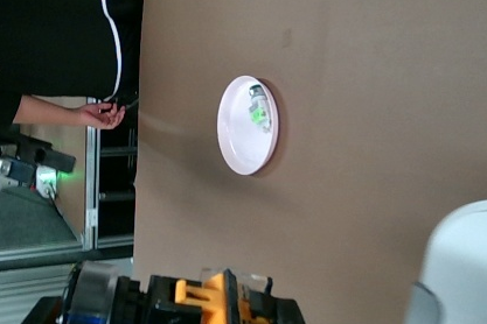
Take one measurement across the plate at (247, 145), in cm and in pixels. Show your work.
Physical size ≈ 18.0 cm
Edges: (248, 76), (248, 174)
Apparent size = 174 - 76 = 98 px
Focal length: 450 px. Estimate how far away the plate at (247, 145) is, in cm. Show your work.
Distance from the camera = focal length × physical size / apparent size = 450 × 18.0 / 98 = 82.7 cm
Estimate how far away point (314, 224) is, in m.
0.699
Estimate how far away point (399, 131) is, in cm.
56.3
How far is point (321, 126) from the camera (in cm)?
68.4
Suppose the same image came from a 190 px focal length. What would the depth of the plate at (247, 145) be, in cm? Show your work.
Distance from the camera = focal length × physical size / apparent size = 190 × 18.0 / 98 = 34.9 cm
